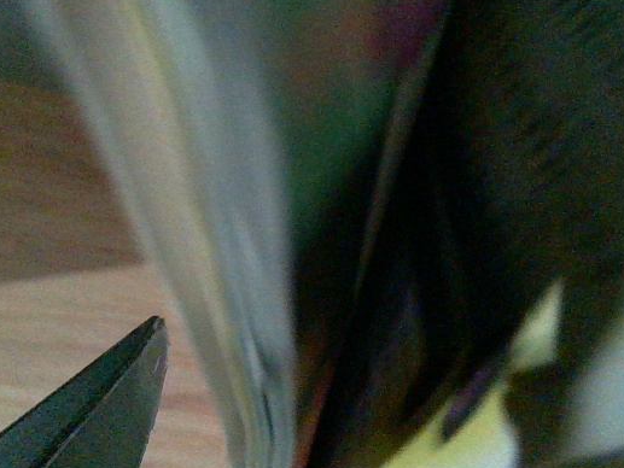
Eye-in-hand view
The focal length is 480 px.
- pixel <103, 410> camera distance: 77mm
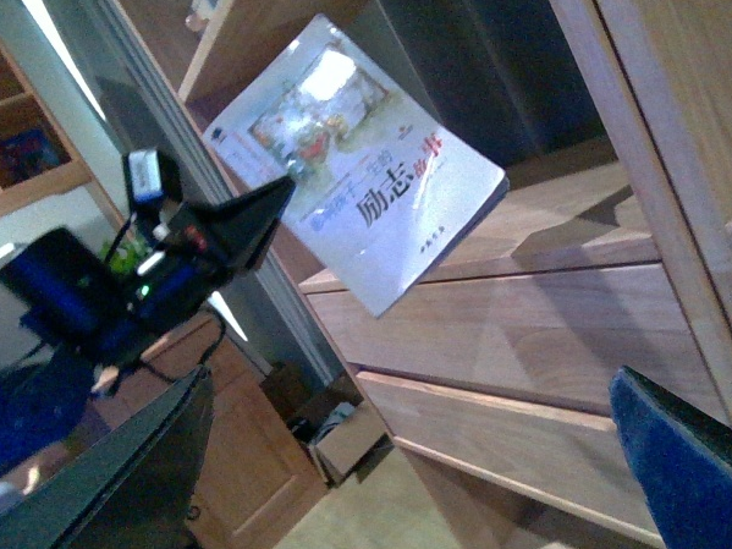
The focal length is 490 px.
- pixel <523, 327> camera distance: 457mm
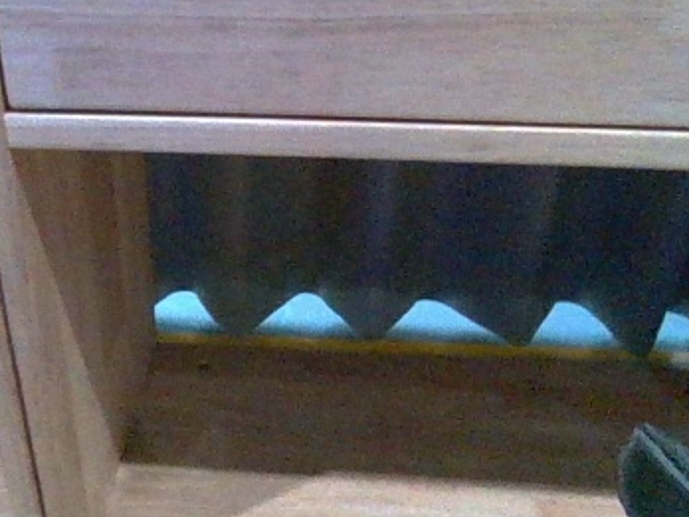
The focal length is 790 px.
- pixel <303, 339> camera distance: 866mm
